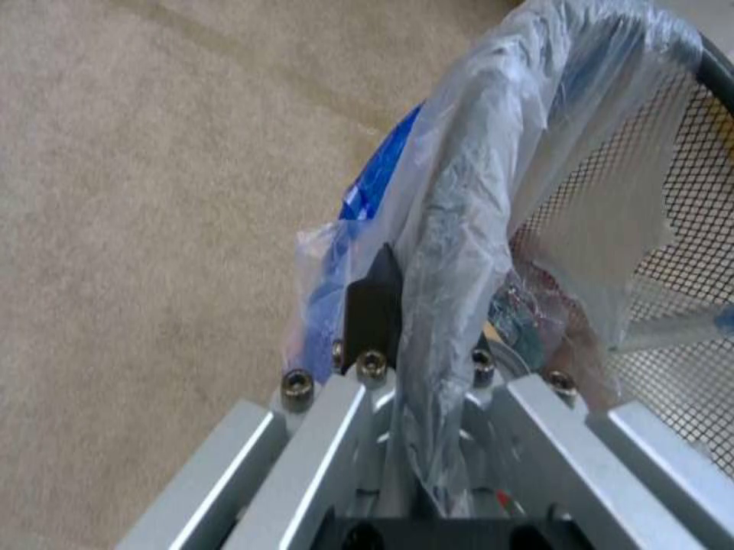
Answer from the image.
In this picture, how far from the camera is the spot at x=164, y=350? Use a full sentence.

From where the picture was taken, the spot at x=164, y=350 is about 46.3 centimeters away.

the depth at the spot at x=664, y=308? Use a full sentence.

The spot at x=664, y=308 is at a depth of 18.5 centimeters.

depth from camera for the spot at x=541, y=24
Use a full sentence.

In this image, the depth of the spot at x=541, y=24 is roughly 11.3 centimeters.

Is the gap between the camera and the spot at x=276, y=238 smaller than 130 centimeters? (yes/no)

yes

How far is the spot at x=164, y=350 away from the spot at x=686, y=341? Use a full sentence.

Taking depth into account, the spot at x=164, y=350 and the spot at x=686, y=341 are 49.9 centimeters apart.

